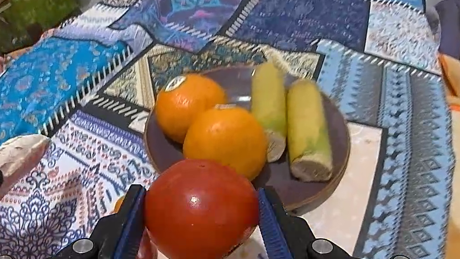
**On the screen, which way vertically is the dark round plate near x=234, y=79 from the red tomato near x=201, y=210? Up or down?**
up

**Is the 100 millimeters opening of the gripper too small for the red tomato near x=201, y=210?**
nope

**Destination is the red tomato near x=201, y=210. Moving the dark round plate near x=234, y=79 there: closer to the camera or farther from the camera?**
closer

